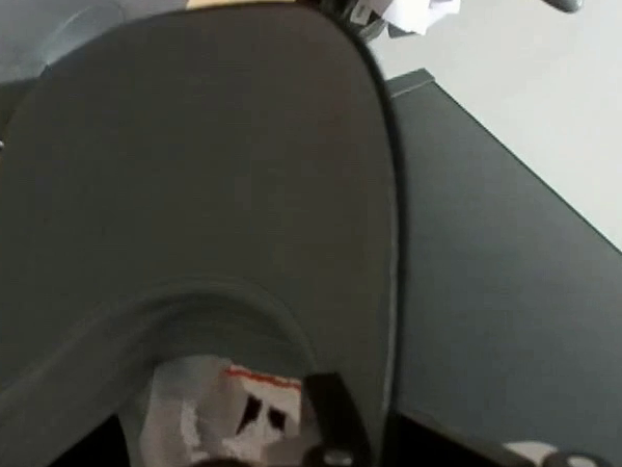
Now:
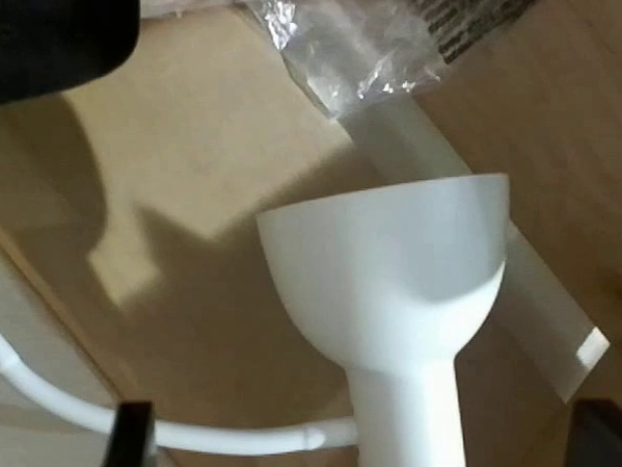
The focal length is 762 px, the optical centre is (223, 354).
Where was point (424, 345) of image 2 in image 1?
out of view
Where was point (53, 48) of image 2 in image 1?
out of view
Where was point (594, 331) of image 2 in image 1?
out of view
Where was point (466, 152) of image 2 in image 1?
out of view
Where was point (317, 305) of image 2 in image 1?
out of view
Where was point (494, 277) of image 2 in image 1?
out of view
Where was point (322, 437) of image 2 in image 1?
out of view
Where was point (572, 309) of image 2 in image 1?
out of view
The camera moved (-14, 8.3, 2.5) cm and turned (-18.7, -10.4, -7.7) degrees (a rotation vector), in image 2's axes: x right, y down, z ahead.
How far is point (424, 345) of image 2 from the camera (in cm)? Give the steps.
Match in image 1: out of view, so can't triangulate
Depth ~ 34.2 cm
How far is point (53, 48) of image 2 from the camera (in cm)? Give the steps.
Match in image 1: out of view, so can't triangulate
Depth ~ 31.6 cm
